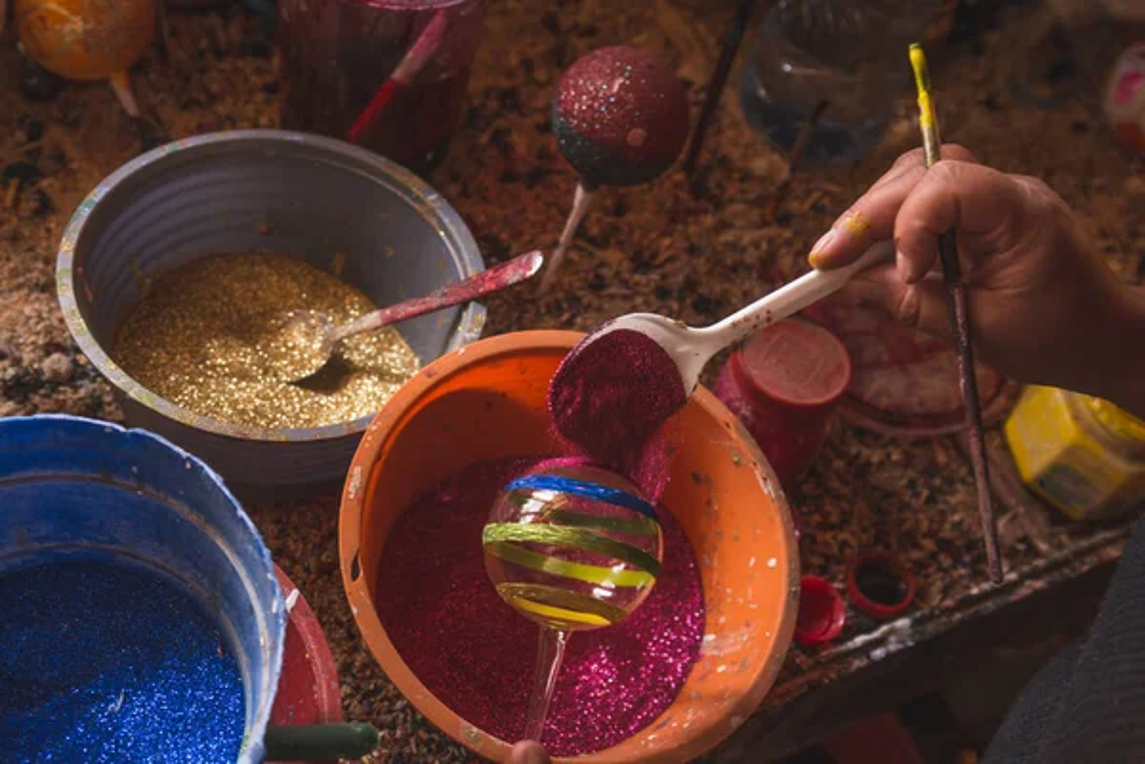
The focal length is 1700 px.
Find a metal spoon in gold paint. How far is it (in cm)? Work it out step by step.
Pixel: (325, 335)
Edge pixels: (268, 358), (542, 260)
Size in the image = √((542 - 268)² + (358 - 260)²) = 291 px
Real size ≈ 12.8 cm
Distance from the camera = focal length × real size / size in the image = 1700 × 12.8 / 291 = 74.8 cm
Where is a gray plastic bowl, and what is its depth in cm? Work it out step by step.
Pixel: (262, 218)
Edge pixels: (60, 287), (476, 253)
Size in the image = √((476 - 60)² + (287 - 253)²) = 417 px
Real size ≈ 18.2 cm
Distance from the camera = focal length × real size / size in the image = 1700 × 18.2 / 417 = 74.2 cm
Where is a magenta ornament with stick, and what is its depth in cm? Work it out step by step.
Pixel: (615, 127)
Edge pixels: (542, 291), (647, 54)
Size in the image = √((647 - 542)² + (291 - 54)²) = 259 px
Real size ≈ 10.9 cm
Distance from the camera = focal length × real size / size in the image = 1700 × 10.9 / 259 = 71.5 cm
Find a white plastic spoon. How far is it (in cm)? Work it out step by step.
Pixel: (739, 321)
Edge pixels: (575, 352), (892, 256)
Size in the image = √((892 - 575)² + (352 - 256)²) = 331 px
Real size ≈ 12.3 cm
Distance from the camera = focal length × real size / size in the image = 1700 × 12.3 / 331 = 63.2 cm
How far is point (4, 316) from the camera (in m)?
0.751
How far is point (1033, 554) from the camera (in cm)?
79.1
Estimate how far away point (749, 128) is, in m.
0.921
